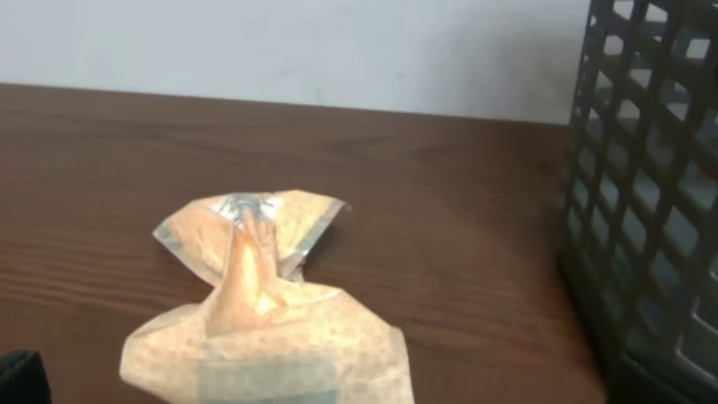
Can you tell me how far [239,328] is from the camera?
26.5cm

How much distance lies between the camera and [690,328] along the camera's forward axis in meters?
0.235

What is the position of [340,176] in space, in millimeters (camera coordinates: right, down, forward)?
(-18, -23, 485)

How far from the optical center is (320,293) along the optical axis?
0.293 meters

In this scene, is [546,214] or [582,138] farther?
[546,214]

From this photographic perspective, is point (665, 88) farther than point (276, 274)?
No

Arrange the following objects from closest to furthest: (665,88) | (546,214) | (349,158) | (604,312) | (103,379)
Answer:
1. (665,88)
2. (103,379)
3. (604,312)
4. (546,214)
5. (349,158)

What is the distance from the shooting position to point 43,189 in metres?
0.426

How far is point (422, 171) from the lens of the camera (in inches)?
19.90

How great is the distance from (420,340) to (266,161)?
240 millimetres

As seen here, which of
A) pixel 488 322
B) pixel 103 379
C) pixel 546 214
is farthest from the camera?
pixel 546 214

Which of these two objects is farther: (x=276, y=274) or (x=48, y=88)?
(x=48, y=88)

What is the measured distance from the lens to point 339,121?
1.916 feet

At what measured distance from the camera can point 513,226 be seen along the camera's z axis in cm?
44.1

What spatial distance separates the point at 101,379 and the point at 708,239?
0.291 metres

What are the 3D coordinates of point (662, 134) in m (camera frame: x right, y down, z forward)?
(0.135, -0.030, 0.255)

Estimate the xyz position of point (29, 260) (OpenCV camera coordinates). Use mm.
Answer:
(-230, 41, 353)

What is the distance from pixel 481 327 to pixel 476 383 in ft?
0.149

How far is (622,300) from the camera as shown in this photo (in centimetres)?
28.7

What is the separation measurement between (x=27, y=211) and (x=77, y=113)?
0.620ft

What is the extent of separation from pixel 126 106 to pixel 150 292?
0.315 meters

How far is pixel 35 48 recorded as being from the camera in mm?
587

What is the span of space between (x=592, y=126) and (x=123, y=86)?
0.506 metres
